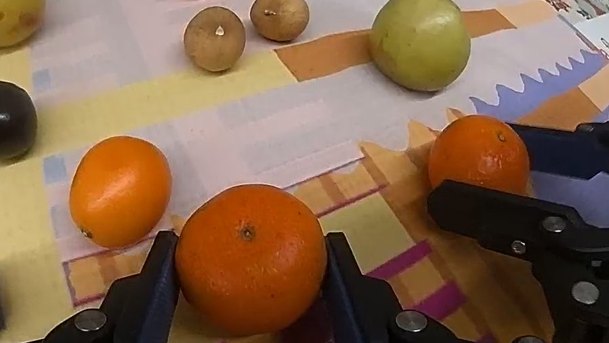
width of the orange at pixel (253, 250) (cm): 3.9
